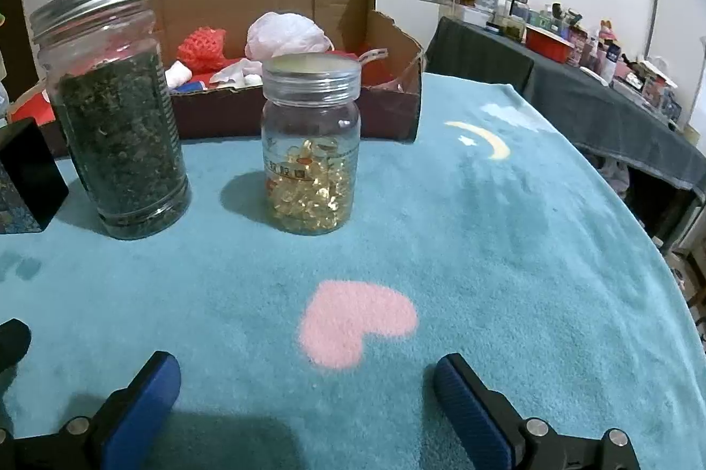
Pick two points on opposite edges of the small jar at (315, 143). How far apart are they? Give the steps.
True size ≈ 4.1 cm
Edge pixels: (262, 143), (359, 144)
Size in the image = √((359 − 262)² + (144 − 143)²) = 97 px
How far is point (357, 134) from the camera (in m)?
0.134
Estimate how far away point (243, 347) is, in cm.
11.7
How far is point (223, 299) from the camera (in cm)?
13.1
